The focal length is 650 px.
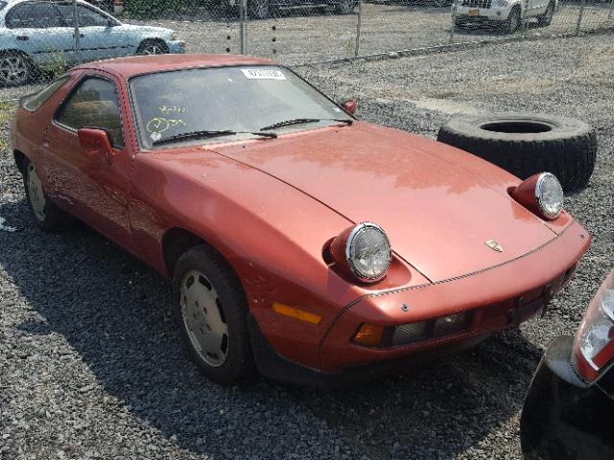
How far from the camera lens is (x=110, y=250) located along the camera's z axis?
4.45 meters

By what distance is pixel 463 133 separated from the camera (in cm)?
508

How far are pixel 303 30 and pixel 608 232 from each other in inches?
544

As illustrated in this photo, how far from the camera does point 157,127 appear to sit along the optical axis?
3514mm

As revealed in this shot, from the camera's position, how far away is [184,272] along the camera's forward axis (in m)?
2.99

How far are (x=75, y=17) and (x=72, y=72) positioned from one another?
589 centimetres

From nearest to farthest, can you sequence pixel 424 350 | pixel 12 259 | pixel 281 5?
pixel 424 350 < pixel 12 259 < pixel 281 5

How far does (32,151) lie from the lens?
4.55 metres

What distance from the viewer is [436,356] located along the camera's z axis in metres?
2.53

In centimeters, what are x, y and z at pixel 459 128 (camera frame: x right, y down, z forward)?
(123, -82, 521)

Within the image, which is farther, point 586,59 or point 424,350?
point 586,59

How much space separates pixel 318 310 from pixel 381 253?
32 cm

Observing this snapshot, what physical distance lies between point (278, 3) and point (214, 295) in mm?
16945

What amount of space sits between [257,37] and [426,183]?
526 inches

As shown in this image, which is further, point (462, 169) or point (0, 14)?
point (0, 14)

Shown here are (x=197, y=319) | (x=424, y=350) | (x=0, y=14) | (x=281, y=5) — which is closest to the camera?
(x=424, y=350)

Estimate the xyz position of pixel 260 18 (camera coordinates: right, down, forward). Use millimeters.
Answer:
(-1343, -6106, 18656)

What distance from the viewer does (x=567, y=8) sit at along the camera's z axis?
2003 centimetres

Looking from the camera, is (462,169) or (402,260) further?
(462,169)

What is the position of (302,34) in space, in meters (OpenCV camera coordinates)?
(-0.11, -4.90, 16.23)

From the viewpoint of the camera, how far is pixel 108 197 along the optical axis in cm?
361

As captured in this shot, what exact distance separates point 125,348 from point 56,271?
1.15 m

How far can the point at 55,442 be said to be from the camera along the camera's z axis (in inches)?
102
